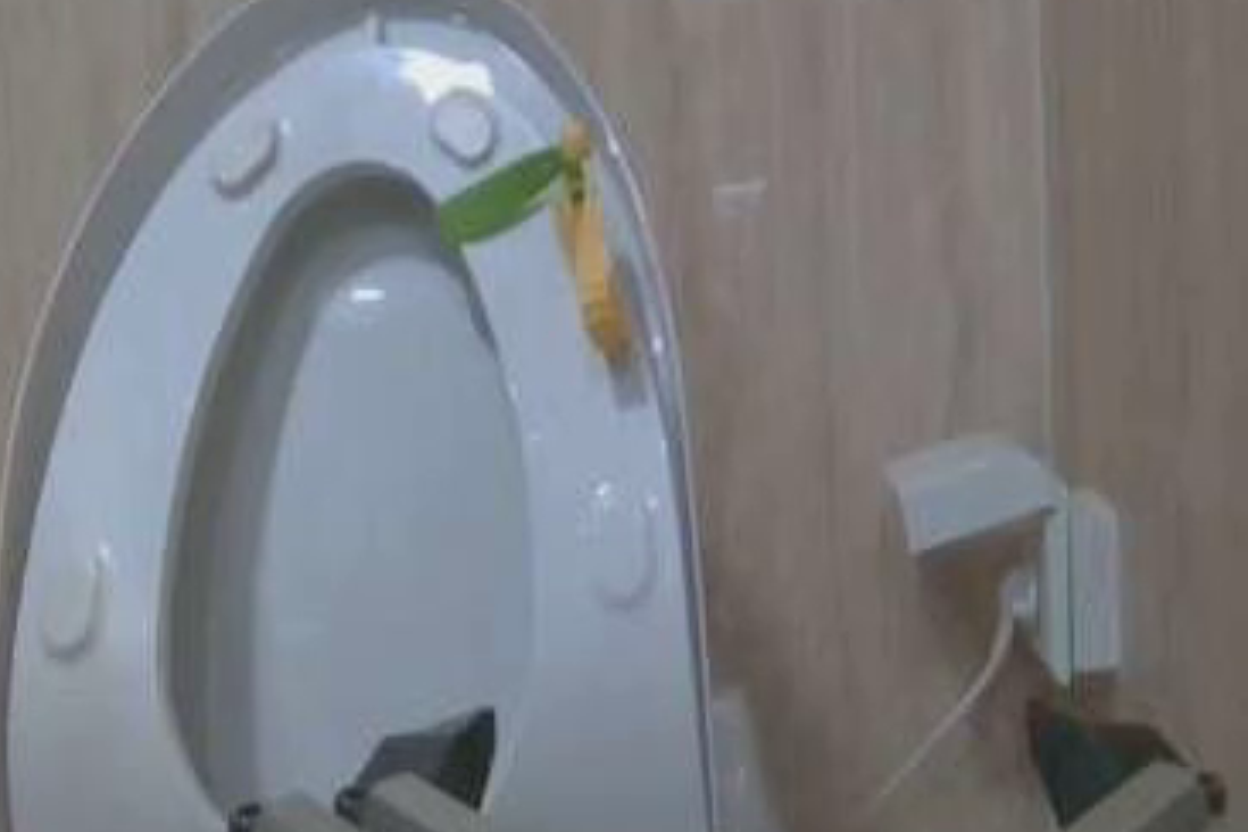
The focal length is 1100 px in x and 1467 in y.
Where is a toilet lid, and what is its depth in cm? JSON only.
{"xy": [339, 496], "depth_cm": 65.4}
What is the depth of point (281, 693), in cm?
64.1
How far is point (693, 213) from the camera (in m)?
0.941
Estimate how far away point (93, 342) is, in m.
0.616
